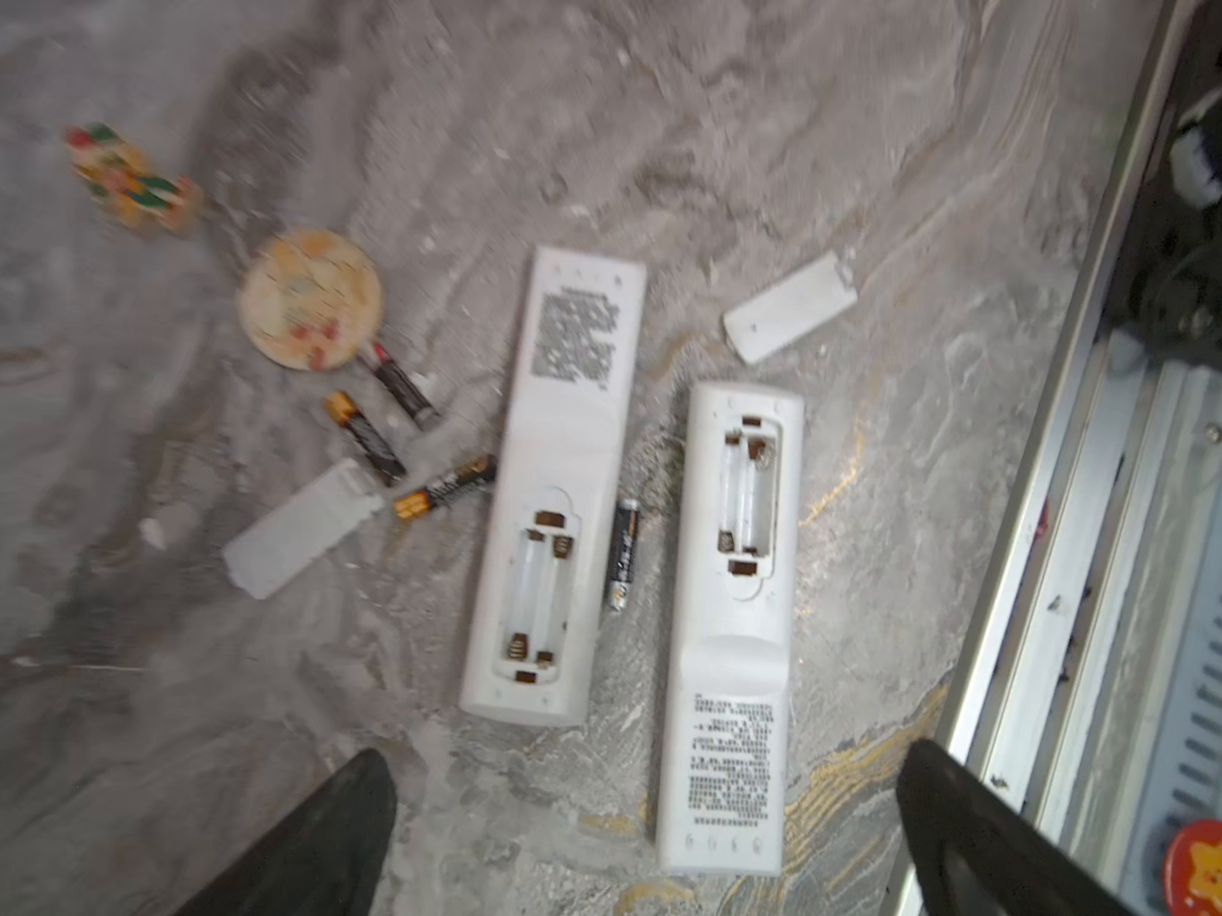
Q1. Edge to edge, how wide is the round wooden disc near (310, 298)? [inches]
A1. 2.3 inches.

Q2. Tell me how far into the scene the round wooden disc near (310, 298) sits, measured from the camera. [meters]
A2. 0.220 meters.

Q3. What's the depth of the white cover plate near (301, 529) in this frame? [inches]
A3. 8.4 inches.

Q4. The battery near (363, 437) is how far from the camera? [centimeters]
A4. 21.4 centimeters.

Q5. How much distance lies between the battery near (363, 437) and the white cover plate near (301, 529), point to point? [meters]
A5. 0.043 meters.

